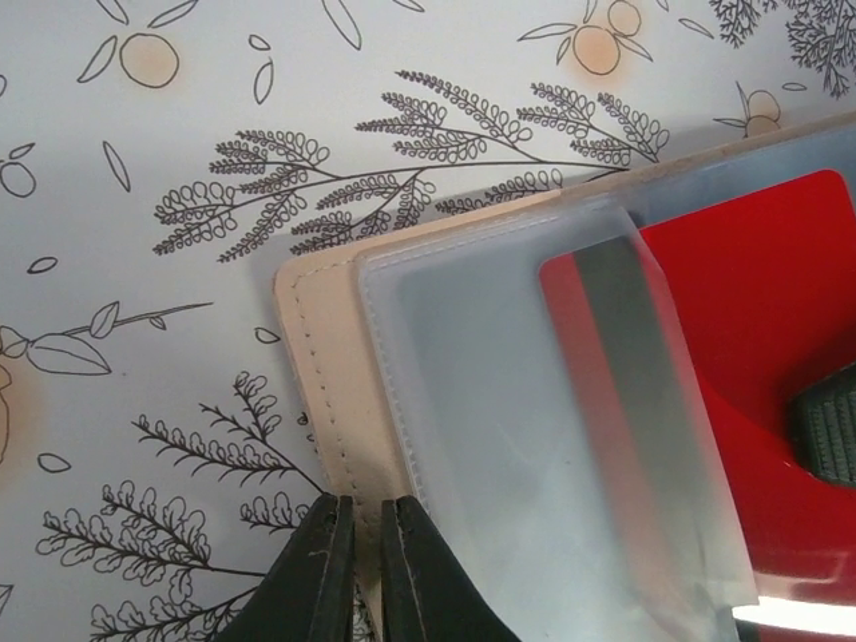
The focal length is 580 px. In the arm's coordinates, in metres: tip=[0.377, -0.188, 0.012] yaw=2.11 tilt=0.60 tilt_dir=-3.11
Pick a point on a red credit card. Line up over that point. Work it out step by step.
Red credit card: at (768, 296)
Where the gripper would land: (365, 524)
Error right in the picture ≈ 0.068 m
Error up in the picture ≈ 0.038 m
Picture right, in the arm's axes = (cos(yaw), sin(yaw)) = (cos(2.11), sin(2.11)) = (-0.513, 0.858)
Picture up, in the arm's axes = (-sin(yaw), cos(yaw)) = (-0.858, -0.513)
Move = error right * picture right + error up * picture up = 0.068 * (-0.513, 0.858) + 0.038 * (-0.858, -0.513) = (-0.067, 0.039) m
Goal = tip + move = (0.377, -0.188) + (-0.067, 0.039) = (0.310, -0.149) m
Length of the move = sqrt((-0.067)^2 + 0.039^2) = 0.078 m
Lined up before moving (within 0.02 m)? 0.078 >= 0.02, so no
